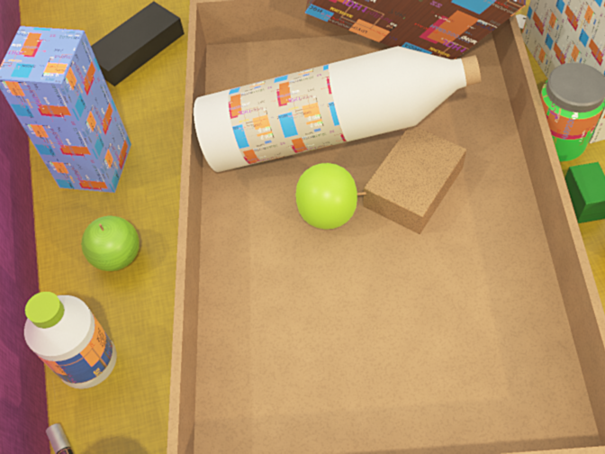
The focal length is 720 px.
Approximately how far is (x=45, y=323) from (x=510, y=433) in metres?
0.438

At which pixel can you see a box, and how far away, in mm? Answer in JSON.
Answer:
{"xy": [65, 107], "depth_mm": 734}

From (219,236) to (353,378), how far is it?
224 mm

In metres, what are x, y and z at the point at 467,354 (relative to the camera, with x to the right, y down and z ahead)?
(0.166, 0.128, 0.722)

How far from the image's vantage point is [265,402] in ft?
2.328

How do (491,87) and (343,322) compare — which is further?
(491,87)

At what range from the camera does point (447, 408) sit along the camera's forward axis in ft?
2.279

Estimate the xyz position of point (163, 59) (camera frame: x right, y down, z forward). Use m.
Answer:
(-0.186, -0.223, 0.971)

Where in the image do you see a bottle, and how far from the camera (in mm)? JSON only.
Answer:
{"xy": [68, 340], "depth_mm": 658}

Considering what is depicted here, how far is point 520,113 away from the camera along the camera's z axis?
85.1 centimetres

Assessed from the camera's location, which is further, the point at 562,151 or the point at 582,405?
the point at 562,151

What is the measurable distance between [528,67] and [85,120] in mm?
498

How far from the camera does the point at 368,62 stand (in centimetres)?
76.8

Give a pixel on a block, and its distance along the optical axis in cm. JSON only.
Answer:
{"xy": [136, 41], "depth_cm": 95.1}

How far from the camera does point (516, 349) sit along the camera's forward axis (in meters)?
0.722

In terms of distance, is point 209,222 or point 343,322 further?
point 209,222

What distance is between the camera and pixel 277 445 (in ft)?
2.252

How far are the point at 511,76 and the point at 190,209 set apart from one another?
0.425 metres

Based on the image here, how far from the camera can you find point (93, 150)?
2.596 ft

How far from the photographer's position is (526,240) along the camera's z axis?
2.586ft
